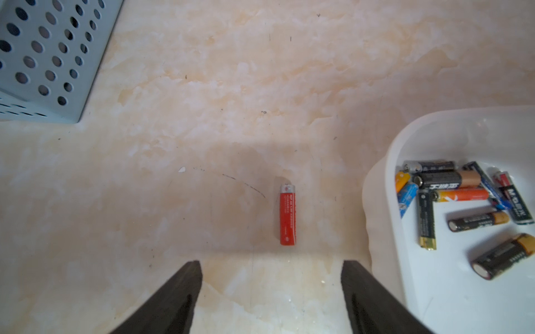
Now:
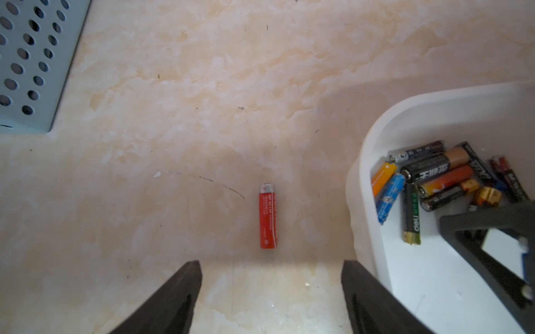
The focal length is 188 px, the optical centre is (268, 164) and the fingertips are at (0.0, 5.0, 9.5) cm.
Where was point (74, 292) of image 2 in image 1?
[97, 278]
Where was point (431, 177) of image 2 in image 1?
[441, 189]
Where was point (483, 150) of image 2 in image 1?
[489, 167]
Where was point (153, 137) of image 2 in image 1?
[179, 134]
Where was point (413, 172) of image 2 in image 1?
[426, 181]
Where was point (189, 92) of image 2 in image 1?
[215, 94]
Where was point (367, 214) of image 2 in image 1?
[392, 218]
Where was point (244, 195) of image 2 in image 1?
[265, 194]
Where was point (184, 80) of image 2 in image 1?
[210, 82]
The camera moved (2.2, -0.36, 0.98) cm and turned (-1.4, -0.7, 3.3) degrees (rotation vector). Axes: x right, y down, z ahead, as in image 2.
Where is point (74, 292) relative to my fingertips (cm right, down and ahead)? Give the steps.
In image 1: (97, 278)
Lens distortion: small
Corrected for the turn = (97, 278) rotated by (1.4, 0.7, -3.3) degrees = (110, 280)
Parallax in x = 110 - 74 = 36 px
Pixels from centre = 110 - 268 = -158 px
Depth = (focal length · move right - pixels from centre · move ahead) / parallax = (188 · 2.2 - (-158) · 0.98) / 36 = (413.6 - (-154.84)) / 36 = 568.44 / 36 = 15.8 cm
Right of the camera ≈ -16.4 cm
Down from the camera ≈ 10.1 cm
Offset = (right, down, depth) - fingertips = (-16.4, 10.1, 15.8) - (0.0, 5.0, 9.5) = (-16.4, 5.1, 6.3) cm
If I closed now, would that point be between the fingertips? no
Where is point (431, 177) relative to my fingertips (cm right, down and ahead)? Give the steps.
In image 1: (441, 189)
Lens distortion: small
Corrected for the turn = (441, 189) rotated by (1.4, 0.7, -3.3) degrees = (446, 174)
Parallax in x = 446 - 431 = 15 px
Pixels from centre = 446 - 268 = 178 px
Depth = (focal length · move right - pixels from centre · move ahead) / parallax = (188 · 2.2 - 178 · 0.98) / 15 = (413.6 - 174.44) / 15 = 239.16 / 15 = 15.9 cm
Right of the camera = (x - centre x) · depth / focal length = (431 - 268) · 15.9 / 188 = 13.8 cm
Down from the camera = (y - centre y) · depth / focal length = (177 - 164) · 15.9 / 188 = 1.1 cm
Offset = (right, down, depth) - fingertips = (13.8, 1.1, 15.9) - (0.0, 5.0, 9.5) = (13.8, -3.9, 6.4) cm
If I closed now, would that point be between the fingertips? no
